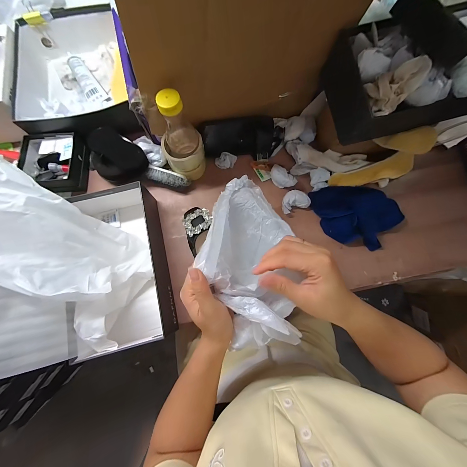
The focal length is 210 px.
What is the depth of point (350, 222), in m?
0.448
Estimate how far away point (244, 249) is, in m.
0.292
